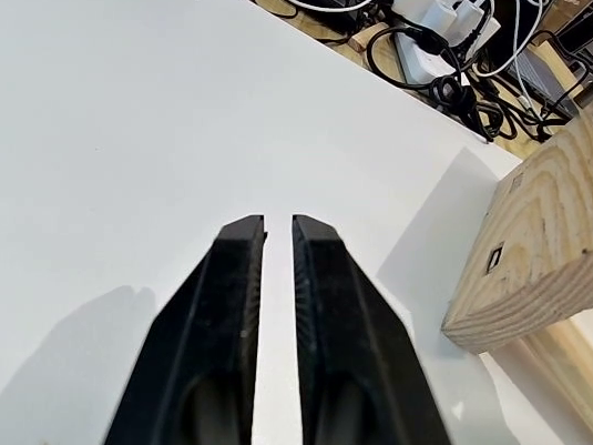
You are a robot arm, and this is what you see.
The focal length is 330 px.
what is distance of point x=7, y=230 to the camera
In inches, please. Roughly is fine. Reply in plain English. -> The estimated depth of point x=7, y=230 from the camera is 5 inches.
what is distance of point x=502, y=246 to the camera
In inches, please. Roughly is fine. Reply in plain English. -> The estimated depth of point x=502, y=246 from the camera is 9 inches.
what is distance of point x=236, y=287 to the camera
In inches, please. Roughly is fine. Reply in plain English. -> The estimated depth of point x=236, y=287 from the camera is 3 inches.
